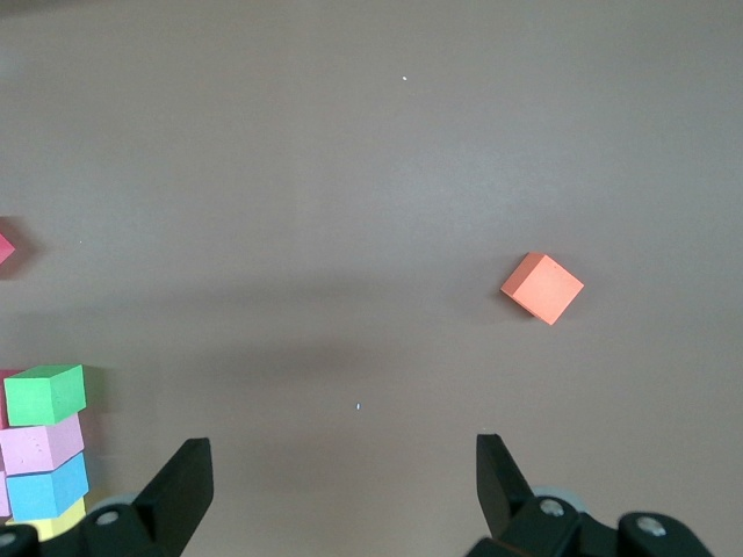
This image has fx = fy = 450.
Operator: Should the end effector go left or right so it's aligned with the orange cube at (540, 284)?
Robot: Right.
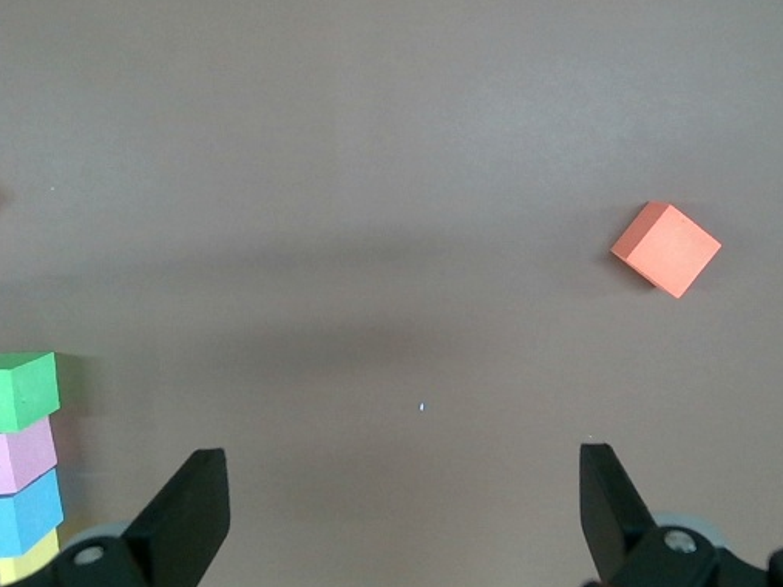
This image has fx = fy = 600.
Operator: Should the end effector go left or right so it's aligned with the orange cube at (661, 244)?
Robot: Right.
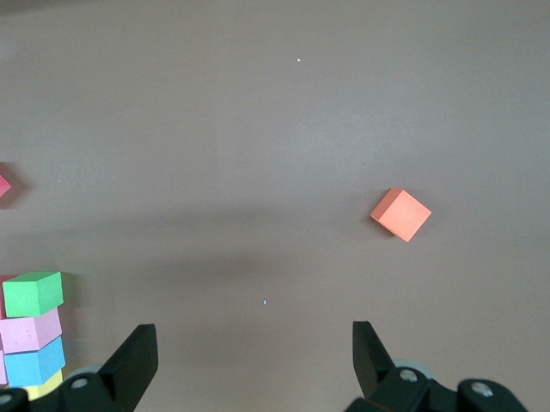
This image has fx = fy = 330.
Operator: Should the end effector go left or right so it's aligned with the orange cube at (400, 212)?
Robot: Right.
